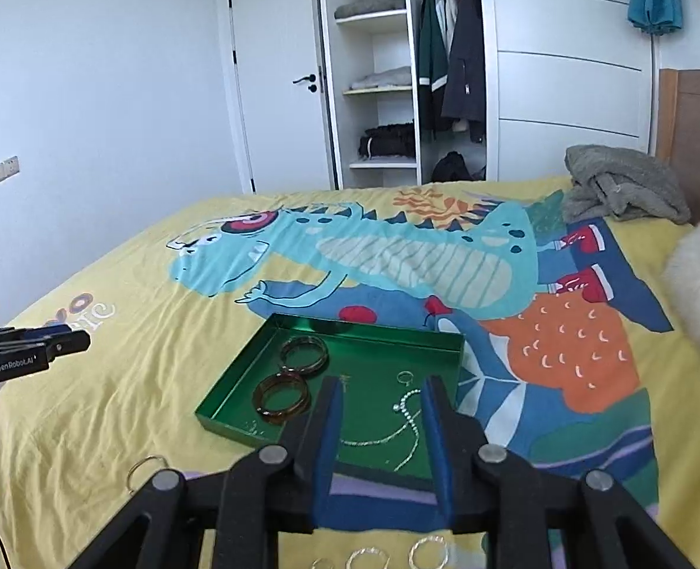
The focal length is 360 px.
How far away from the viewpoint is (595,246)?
567 millimetres

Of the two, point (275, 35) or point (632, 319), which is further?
point (275, 35)

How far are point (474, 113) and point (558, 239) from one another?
91.4 centimetres

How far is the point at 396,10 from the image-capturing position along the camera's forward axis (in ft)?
4.160

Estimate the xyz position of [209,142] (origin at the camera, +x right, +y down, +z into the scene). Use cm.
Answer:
(-103.2, -101.5, 232.8)

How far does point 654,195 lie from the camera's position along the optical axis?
0.546m

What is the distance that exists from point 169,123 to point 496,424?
2.435m

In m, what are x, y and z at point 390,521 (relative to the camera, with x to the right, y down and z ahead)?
(0.034, 0.228, 0.293)

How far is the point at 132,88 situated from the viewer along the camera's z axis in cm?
165.0

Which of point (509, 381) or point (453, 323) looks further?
point (453, 323)

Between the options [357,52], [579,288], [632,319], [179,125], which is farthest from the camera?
[179,125]

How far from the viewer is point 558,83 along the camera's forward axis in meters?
1.104

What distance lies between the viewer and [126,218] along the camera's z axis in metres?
1.844

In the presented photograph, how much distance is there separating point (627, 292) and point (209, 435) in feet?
2.016

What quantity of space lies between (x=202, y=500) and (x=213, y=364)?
505mm

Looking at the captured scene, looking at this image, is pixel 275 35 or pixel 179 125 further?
pixel 179 125

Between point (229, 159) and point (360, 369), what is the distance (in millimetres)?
2500

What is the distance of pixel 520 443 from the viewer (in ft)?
1.061

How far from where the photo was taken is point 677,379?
252 millimetres

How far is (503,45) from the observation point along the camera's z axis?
3.667 feet

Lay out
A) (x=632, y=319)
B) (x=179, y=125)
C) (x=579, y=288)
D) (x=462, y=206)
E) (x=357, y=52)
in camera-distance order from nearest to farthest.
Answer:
(x=632, y=319) < (x=579, y=288) < (x=462, y=206) < (x=357, y=52) < (x=179, y=125)

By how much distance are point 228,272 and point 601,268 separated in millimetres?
754

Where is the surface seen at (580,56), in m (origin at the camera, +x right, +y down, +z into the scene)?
(0.885, -0.917, 1.000)
